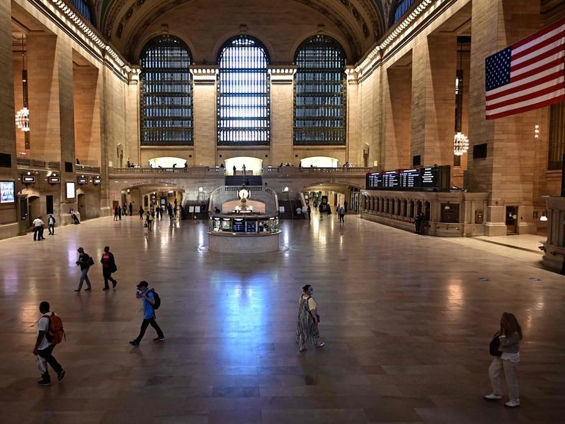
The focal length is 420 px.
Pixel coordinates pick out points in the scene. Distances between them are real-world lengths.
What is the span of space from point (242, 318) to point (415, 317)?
3644 millimetres

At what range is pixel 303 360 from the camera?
6.79 metres

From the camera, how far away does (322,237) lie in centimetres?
2234

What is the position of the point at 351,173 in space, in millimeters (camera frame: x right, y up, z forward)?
(6429, 3686, 40887)

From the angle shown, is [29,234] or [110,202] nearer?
[29,234]

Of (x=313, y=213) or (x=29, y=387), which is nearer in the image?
(x=29, y=387)

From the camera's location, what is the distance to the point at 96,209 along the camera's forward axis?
117 feet

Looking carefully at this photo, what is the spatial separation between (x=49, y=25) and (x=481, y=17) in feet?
85.0

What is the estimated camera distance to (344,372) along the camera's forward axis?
6.44 meters

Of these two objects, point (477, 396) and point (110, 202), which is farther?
point (110, 202)

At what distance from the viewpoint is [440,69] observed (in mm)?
30111

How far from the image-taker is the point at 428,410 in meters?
5.44

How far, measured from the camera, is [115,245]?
19039 mm

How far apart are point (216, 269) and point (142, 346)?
6.55 meters

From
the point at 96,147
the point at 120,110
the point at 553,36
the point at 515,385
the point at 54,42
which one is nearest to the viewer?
the point at 515,385

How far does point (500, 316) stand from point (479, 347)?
2170 mm

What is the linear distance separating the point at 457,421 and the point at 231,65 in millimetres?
48816

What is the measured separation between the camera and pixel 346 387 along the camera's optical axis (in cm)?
598

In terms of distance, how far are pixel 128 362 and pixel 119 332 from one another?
146 centimetres

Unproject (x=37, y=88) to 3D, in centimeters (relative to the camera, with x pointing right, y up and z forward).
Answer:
(-1666, 844, 2771)

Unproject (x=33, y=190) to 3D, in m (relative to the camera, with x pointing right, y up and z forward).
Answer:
(-15.37, 1.36, 25.09)

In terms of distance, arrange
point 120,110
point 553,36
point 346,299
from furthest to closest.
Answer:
point 120,110 > point 553,36 > point 346,299

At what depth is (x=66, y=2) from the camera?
91.6 ft
